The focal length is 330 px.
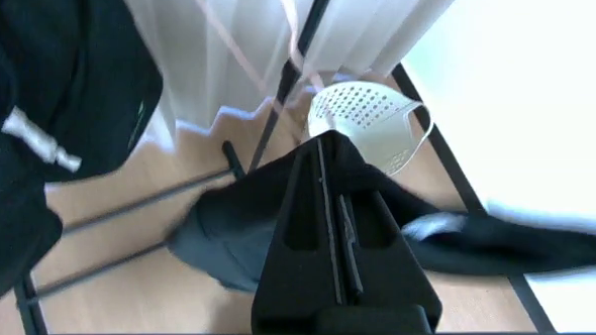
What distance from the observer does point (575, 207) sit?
112.6 cm

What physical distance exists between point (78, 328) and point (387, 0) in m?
1.458

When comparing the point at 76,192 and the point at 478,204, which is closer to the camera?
the point at 76,192

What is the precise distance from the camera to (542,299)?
1.332 meters

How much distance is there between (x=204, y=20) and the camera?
84.4cm

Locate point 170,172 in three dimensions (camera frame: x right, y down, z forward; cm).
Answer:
(-50.3, 1.8, 129.4)

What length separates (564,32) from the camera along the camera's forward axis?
3.325 ft

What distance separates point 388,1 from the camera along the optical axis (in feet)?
3.554

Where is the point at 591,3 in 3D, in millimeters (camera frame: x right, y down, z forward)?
(856, -479, 938)

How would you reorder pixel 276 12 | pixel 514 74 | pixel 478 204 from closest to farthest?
1. pixel 276 12
2. pixel 514 74
3. pixel 478 204

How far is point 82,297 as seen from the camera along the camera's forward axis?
1.076m

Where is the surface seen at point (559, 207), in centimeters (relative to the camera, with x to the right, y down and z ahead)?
(95.1, 14.6, 117.5)

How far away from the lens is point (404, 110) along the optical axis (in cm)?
128.6

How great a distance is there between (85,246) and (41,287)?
0.164 m

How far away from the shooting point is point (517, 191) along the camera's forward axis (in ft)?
4.281

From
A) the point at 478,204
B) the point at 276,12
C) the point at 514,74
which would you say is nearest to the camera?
the point at 276,12

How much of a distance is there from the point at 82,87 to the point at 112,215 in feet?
2.835

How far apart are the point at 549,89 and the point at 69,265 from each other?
67.98 inches

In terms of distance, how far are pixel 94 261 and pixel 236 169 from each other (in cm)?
59.1

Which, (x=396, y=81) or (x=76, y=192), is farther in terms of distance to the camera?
(x=396, y=81)

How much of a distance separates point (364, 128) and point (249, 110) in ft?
1.706

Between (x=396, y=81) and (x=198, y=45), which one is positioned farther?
(x=396, y=81)

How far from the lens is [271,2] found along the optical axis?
2.875 ft
